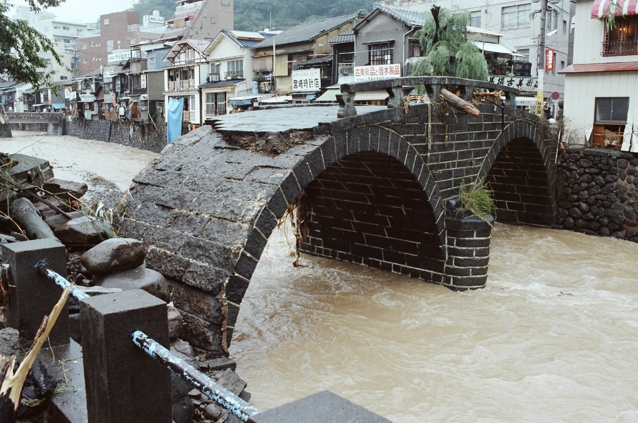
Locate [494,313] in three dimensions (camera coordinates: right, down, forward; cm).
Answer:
(305, 177, 1012)

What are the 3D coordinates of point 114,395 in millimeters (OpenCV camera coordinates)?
(-1049, 945, 2990)

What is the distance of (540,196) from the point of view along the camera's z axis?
17.1m

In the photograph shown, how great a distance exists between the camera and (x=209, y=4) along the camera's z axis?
1947 inches

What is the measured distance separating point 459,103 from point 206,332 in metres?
6.49

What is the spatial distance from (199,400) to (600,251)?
496 inches

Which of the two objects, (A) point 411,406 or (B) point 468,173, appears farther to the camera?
(B) point 468,173

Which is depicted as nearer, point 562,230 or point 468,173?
point 468,173

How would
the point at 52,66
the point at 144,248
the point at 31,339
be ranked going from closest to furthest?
1. the point at 31,339
2. the point at 144,248
3. the point at 52,66

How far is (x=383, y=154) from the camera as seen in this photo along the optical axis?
32.2 feet

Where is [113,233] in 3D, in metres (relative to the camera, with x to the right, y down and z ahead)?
(-2.65, 0.28, 7.51)

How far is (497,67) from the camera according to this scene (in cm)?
2691

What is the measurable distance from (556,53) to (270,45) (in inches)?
654

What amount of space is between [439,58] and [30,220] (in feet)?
60.7

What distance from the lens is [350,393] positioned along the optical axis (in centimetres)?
717

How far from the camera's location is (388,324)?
962 centimetres

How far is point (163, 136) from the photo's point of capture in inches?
1526

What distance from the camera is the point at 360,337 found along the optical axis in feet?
29.6

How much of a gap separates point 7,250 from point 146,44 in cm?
4419

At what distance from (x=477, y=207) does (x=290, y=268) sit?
14.1 ft

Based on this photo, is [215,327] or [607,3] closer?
[215,327]

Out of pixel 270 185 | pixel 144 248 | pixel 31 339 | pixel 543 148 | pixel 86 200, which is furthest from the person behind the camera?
pixel 543 148

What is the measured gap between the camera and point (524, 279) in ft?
40.0
